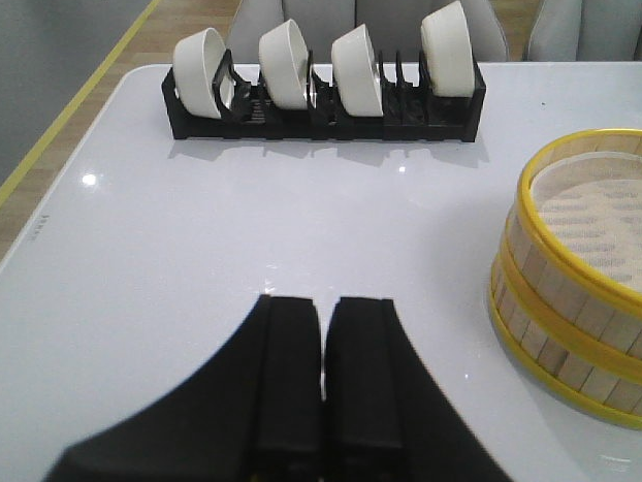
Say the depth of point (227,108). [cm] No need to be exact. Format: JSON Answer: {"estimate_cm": 66}
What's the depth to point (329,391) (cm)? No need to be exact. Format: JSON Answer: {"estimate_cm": 9}
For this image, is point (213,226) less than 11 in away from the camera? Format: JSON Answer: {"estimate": false}
